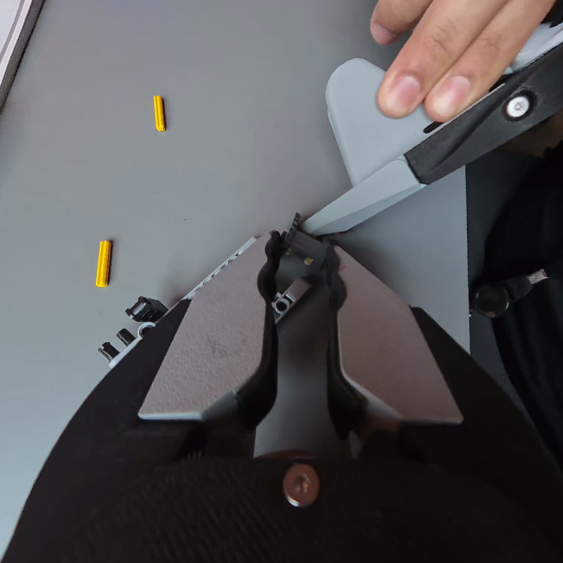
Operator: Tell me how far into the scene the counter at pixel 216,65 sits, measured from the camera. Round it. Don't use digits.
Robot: twenty centimetres
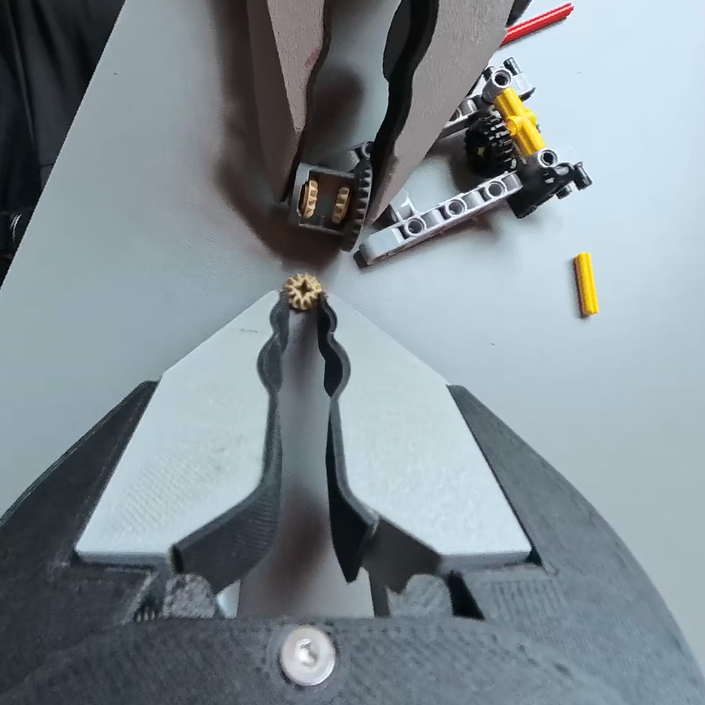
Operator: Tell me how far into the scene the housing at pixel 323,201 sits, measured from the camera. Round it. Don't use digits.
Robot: fourteen centimetres
